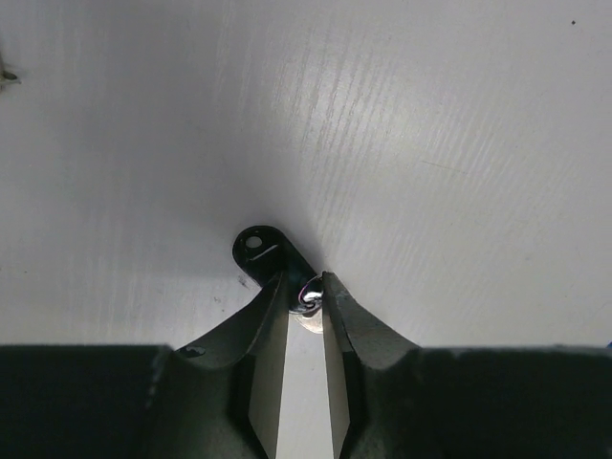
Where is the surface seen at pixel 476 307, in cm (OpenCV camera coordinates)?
(8.6, 3.7, 19.0)

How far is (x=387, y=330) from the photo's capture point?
3.45 inches

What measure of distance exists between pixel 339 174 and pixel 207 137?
0.05 meters

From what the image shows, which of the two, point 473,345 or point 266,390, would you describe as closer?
point 266,390

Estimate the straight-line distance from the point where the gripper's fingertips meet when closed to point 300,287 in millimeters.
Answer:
4

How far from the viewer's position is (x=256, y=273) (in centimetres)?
14.6

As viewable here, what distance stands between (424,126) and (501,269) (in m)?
0.09

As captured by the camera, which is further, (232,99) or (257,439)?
(232,99)

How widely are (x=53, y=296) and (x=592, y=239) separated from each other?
240 mm

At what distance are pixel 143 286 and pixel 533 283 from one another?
0.604 feet

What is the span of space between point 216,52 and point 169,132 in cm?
2.8

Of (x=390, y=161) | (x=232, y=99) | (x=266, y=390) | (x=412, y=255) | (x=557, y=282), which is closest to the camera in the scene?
(x=266, y=390)

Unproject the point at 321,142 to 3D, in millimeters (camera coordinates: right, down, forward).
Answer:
(5, -32, 129)

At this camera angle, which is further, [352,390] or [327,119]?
[327,119]

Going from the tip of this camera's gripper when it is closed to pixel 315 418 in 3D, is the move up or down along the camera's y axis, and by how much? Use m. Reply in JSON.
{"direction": "down", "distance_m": 0.085}

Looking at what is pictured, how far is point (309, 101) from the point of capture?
0.12 meters

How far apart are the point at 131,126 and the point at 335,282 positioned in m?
0.08

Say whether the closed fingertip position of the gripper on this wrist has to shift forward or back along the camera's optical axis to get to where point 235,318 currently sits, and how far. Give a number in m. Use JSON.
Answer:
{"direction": "back", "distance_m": 0.054}

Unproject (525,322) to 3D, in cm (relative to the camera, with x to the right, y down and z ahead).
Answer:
(12.0, 4.8, 20.5)

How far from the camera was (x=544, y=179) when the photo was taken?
6.18 inches

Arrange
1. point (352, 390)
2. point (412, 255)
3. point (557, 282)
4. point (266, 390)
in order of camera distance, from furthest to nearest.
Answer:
point (557, 282) > point (412, 255) > point (266, 390) > point (352, 390)

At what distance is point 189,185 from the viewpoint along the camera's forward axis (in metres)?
0.13

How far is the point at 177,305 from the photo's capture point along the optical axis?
0.495 feet

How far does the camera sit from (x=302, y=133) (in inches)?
4.96

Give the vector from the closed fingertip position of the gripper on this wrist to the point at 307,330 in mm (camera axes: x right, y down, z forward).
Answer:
(1, 27, 24)

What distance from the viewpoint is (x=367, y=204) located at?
0.14 m

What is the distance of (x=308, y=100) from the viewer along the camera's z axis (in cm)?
12.1
